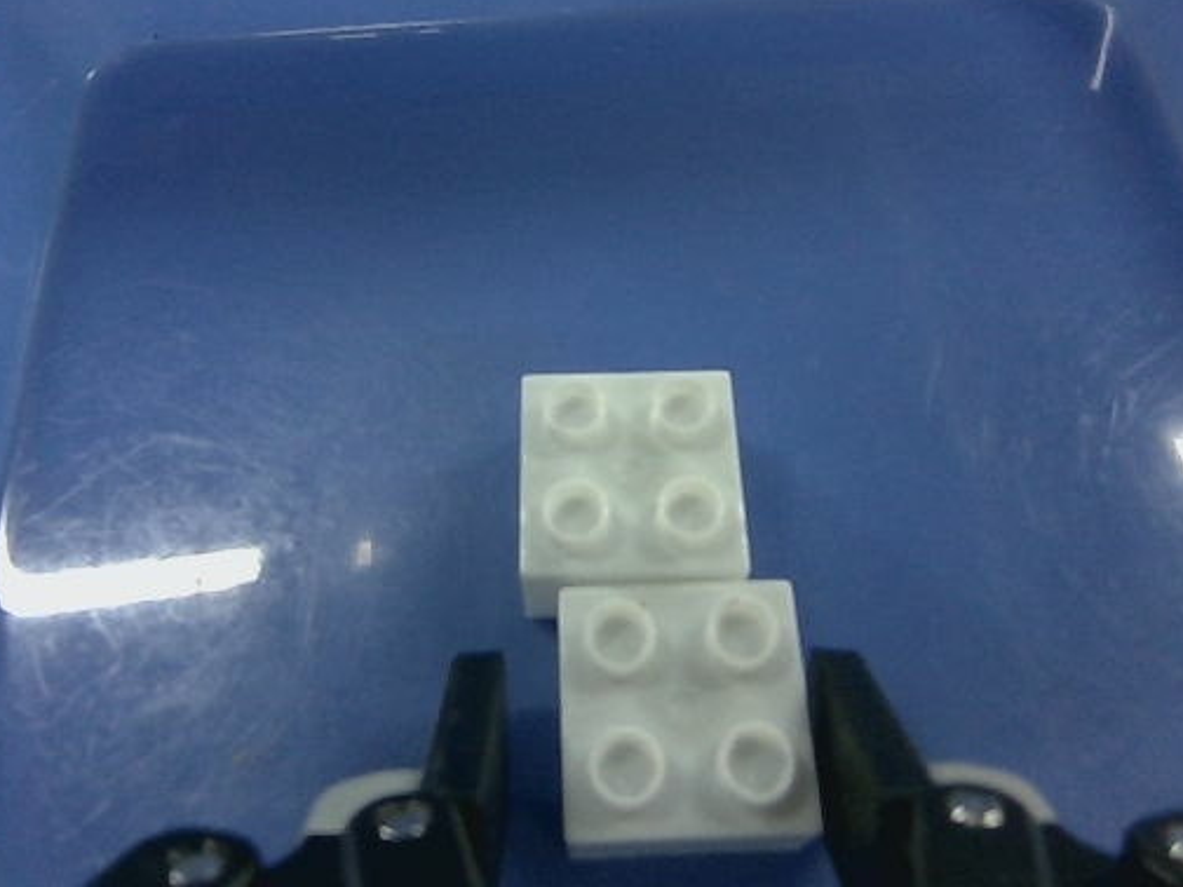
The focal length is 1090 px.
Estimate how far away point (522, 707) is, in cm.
16.1
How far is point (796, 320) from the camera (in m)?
0.194
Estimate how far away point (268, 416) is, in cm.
18.6
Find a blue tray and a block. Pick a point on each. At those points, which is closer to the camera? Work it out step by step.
Blue tray: pixel (911, 118), depth ≈ 21.8 cm
Block: pixel (688, 756), depth ≈ 13.3 cm
Compare the depths: 13.3 < 21.8
Closer: block
